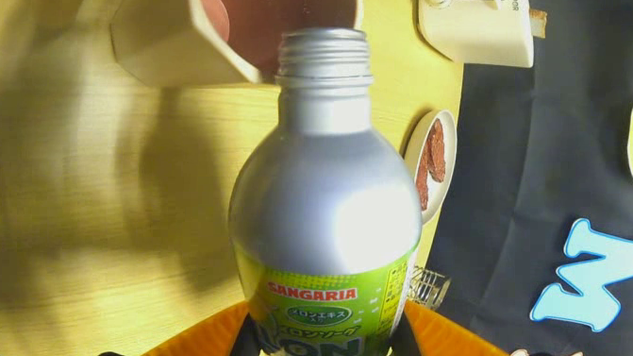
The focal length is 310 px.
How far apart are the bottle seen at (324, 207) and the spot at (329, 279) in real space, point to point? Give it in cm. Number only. 2.4
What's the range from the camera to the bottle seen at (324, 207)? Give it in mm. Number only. 78
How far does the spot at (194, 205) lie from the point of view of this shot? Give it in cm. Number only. 20.9
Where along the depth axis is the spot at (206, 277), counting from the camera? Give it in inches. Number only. 8.7
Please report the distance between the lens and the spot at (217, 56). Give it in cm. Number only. 10.3
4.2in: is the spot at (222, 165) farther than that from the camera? Yes.
